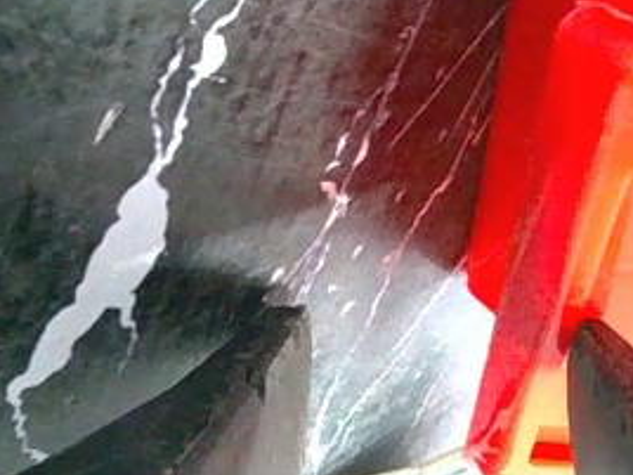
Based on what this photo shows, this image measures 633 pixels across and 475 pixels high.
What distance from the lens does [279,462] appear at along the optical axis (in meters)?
0.126

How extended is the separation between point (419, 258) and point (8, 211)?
9.7cm

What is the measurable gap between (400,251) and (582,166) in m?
0.062

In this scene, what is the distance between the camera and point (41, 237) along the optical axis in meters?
0.099

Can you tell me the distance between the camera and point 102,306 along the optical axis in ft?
0.375

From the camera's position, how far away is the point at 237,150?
0.375 ft

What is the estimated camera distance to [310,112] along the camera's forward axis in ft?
0.396

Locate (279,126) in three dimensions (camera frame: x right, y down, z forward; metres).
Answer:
(-0.004, -0.013, 0.118)

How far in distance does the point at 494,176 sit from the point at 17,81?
0.323ft

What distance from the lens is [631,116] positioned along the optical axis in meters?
0.101

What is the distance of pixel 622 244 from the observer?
0.399ft

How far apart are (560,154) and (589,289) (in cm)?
2.3

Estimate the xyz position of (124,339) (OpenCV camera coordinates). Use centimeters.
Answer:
(-2.2, 1.2, 12.2)

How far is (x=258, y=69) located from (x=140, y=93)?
0.62 inches

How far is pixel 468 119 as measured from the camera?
0.513 ft

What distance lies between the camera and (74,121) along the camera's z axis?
9.2 cm

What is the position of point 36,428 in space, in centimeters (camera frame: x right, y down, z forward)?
(-3.1, 2.2, 12.1)
